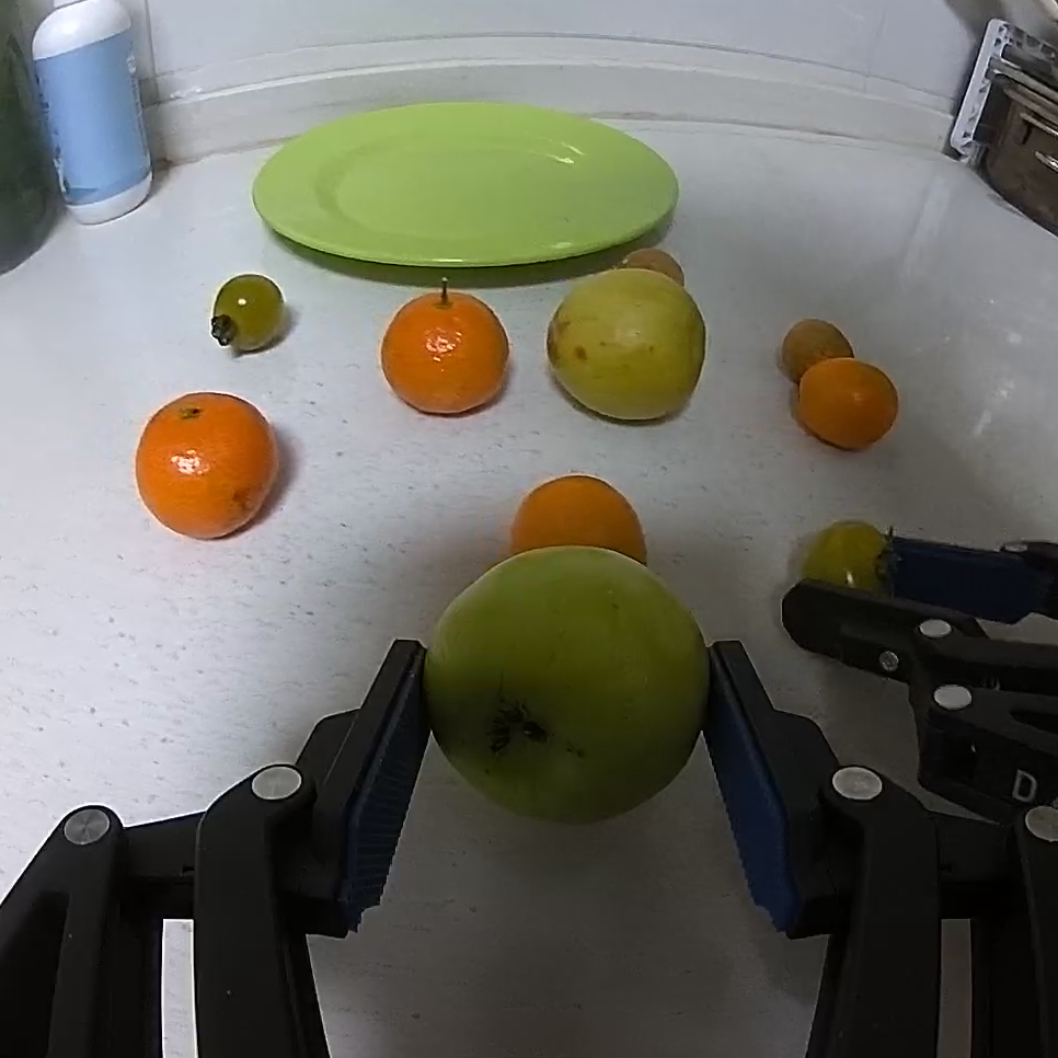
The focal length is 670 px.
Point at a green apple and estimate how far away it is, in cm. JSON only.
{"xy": [563, 671], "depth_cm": 9.6}
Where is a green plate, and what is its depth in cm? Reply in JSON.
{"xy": [441, 182], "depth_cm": 33.6}
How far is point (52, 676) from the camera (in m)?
0.140
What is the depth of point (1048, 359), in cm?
30.8
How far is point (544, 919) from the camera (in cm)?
12.2
